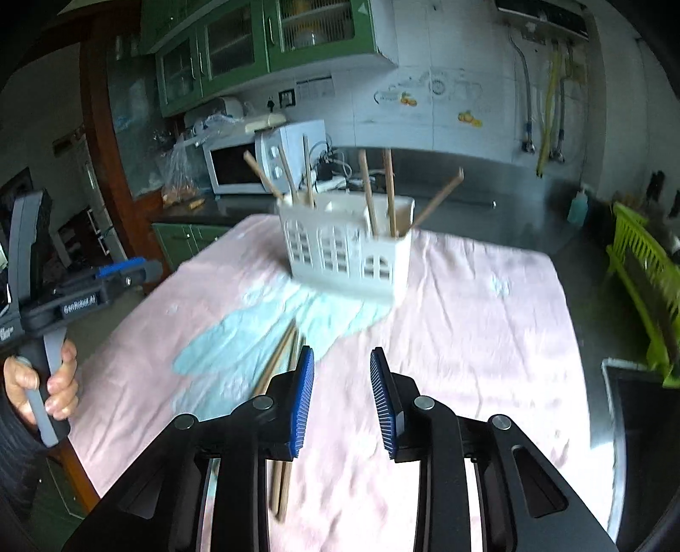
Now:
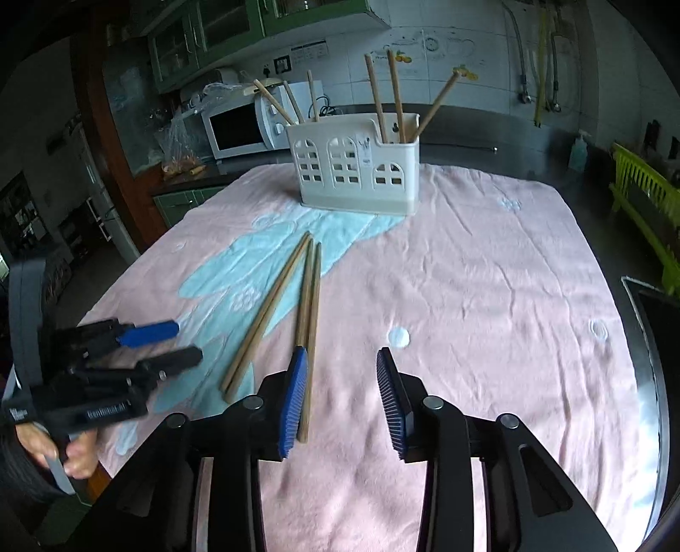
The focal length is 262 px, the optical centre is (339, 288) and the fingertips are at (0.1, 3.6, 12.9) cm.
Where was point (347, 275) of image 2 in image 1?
[327, 378]
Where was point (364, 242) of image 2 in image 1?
[346, 339]
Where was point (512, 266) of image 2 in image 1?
[486, 370]
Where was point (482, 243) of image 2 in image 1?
[461, 342]
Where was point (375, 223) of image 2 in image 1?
[360, 315]
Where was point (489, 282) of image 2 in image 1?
[460, 390]
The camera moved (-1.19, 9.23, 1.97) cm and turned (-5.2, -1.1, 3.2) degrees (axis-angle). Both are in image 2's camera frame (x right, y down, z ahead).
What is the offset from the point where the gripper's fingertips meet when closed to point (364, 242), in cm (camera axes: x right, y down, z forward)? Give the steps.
Match in image 1: (346, 339)
Lens distortion: small
Corrected for the turn = (346, 339) rotated by (5.2, 1.1, -3.2) degrees = (353, 314)
Parallax in y = 314 - 242 = 72 px
Pixels from centre = 314 - 288 = 26 px
Depth = (focal length * move down - pixels from centre * move ahead) / parallax = (262 * 9.23 - 26 * 1.97) / 72 = (2418.26 - 51.22) / 72 = 2367.04 / 72 = 32.9 cm
Right of the camera = (x - centre x) * depth / focal length = (364 - 339) * 32.9 / 262 = 3.1 cm
Down from the camera = (y - centre y) * depth / focal length = (242 - 288) * 32.9 / 262 = -5.8 cm
Offset = (right, down, depth) - fingertips = (3.1, -5.8, 32.9) - (0.1, 3.6, 12.9) = (3.0, -9.4, 20.0) cm
Between the fingers? no
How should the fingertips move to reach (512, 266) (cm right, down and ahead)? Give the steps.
Match in image 1: (486, 370)
Lens distortion: too large to triangulate
Depth by eye: about 25.8 cm
Right of the camera: about 20.3 cm
Down from the camera: about -2.7 cm
Offset = (right, down, depth) - fingertips = (20.3, -2.7, 25.8) - (0.1, 3.6, 12.9) = (20.2, -6.3, 12.9) cm
Between the fingers? no
